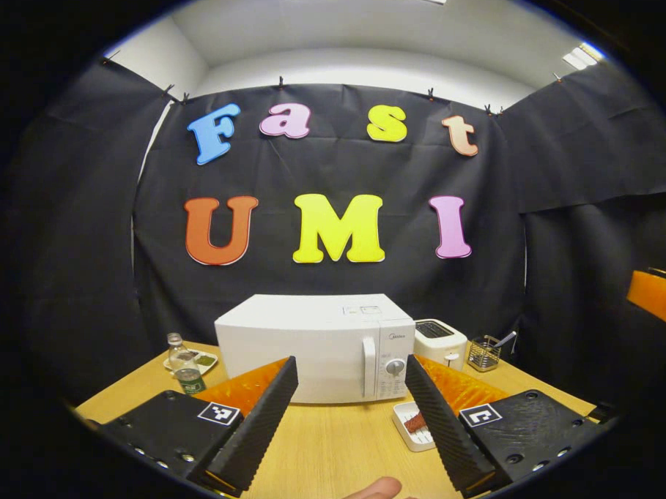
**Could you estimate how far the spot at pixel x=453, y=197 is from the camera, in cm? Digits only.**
84.0

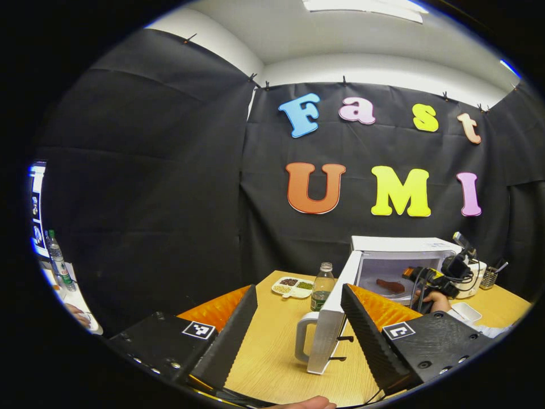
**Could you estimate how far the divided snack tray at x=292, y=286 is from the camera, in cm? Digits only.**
60.2

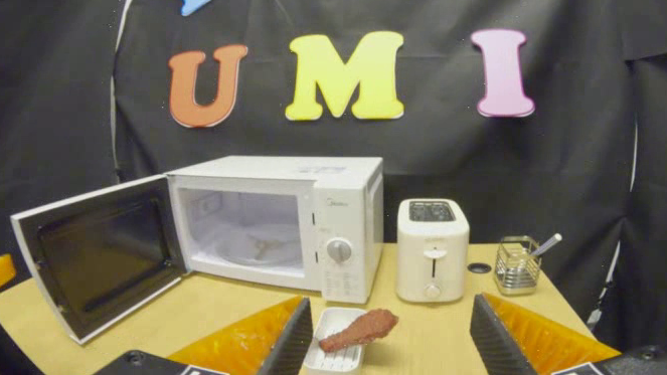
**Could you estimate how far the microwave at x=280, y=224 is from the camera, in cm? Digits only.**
92.2

